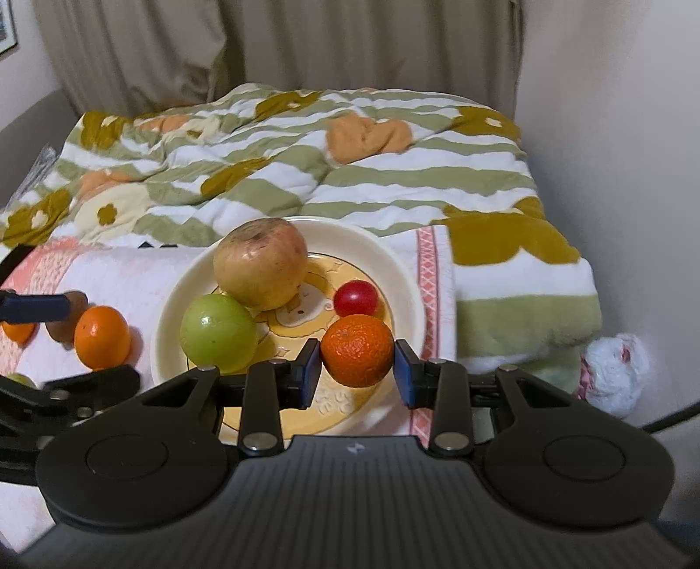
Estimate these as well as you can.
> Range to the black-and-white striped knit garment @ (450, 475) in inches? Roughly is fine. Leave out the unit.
not in view
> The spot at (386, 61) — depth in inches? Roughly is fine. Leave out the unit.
43
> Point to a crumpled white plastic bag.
(615, 371)
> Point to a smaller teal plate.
not visible
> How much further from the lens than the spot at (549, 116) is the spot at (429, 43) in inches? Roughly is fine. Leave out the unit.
10
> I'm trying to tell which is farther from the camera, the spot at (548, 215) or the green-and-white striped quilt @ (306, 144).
spot at (548, 215)
